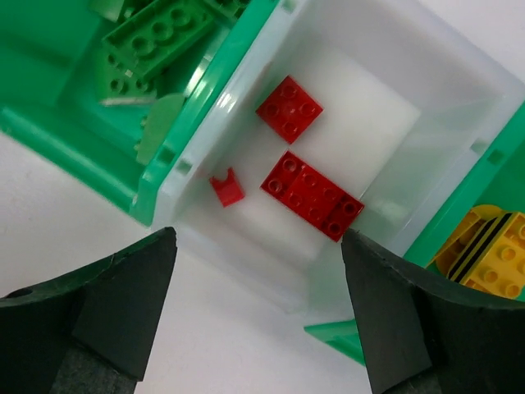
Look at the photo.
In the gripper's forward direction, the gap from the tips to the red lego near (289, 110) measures 92 mm.
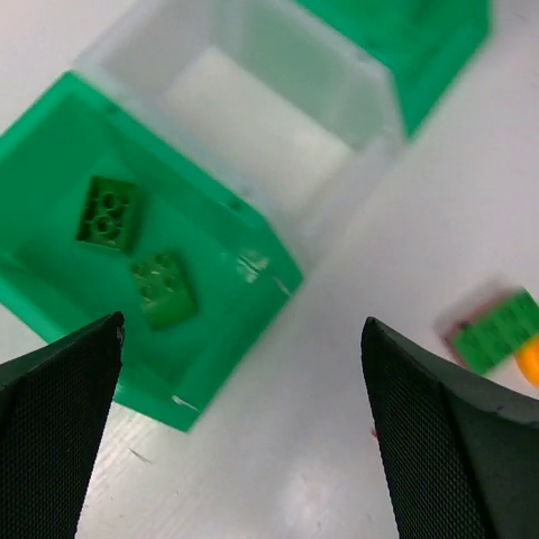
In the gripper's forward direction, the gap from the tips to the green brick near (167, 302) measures 82 mm.
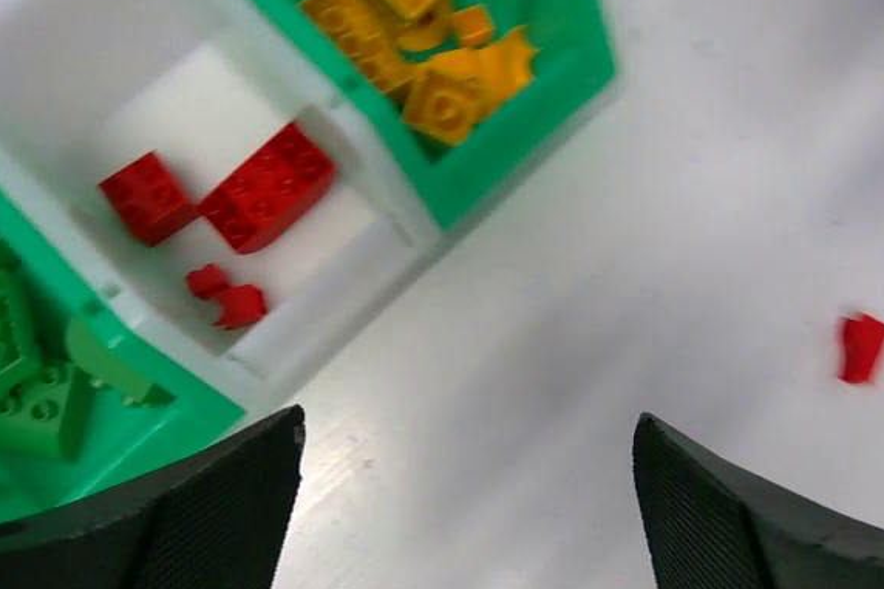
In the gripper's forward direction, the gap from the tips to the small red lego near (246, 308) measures 117 mm.
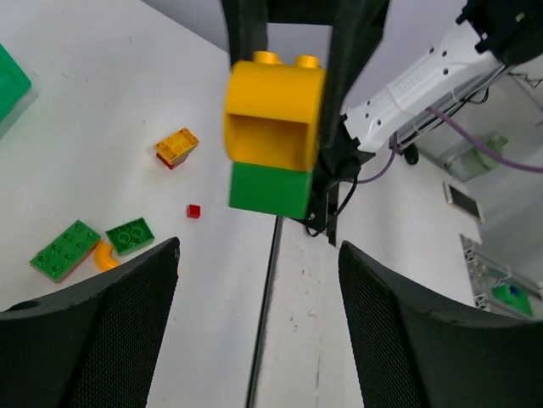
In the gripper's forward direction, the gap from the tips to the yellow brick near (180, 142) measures 290 mm.
